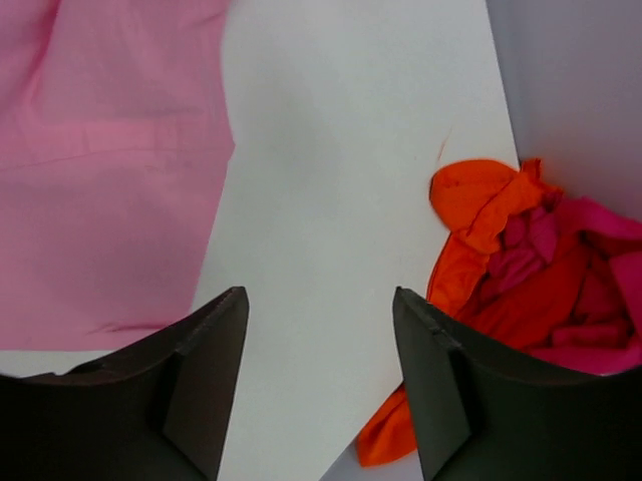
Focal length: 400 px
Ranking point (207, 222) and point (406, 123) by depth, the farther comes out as point (406, 123).
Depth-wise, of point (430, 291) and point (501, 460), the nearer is point (501, 460).
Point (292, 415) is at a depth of 45.4 cm.
